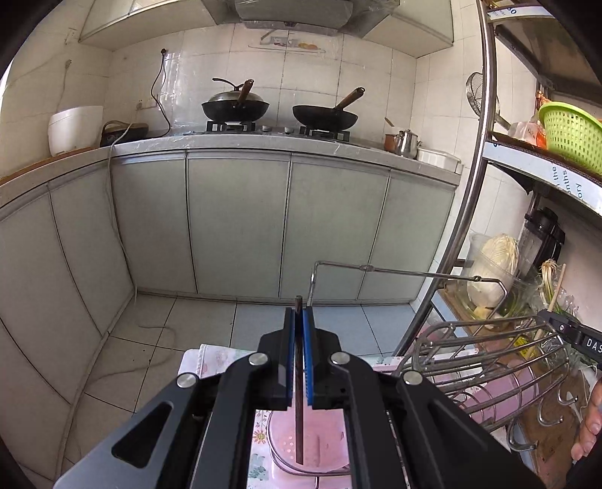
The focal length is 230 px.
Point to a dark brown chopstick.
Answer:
(298,413)

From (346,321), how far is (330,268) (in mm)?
293

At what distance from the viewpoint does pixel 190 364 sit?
290mm

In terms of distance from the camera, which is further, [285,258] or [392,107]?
[392,107]

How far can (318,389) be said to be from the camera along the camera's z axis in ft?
0.238

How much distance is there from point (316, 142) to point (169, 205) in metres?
0.615

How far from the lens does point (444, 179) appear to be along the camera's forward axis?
0.851 m

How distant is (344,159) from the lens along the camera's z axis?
79.3 cm

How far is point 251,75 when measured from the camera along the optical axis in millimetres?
1007

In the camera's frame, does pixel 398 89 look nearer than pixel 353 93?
No

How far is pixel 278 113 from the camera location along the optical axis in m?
1.149

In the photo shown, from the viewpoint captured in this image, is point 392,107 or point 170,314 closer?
point 170,314

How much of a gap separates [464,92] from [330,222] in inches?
38.02

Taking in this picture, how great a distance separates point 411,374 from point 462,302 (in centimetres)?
51.8

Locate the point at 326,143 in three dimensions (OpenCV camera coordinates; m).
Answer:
(0.098, -0.398, 0.751)

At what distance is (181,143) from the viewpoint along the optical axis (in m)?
0.689

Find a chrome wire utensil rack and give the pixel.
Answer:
(500,361)

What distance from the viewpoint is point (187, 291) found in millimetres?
1030

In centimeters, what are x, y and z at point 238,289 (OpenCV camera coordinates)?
(-28.1, 15.5, 104.8)

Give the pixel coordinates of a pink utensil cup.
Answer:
[323,443]
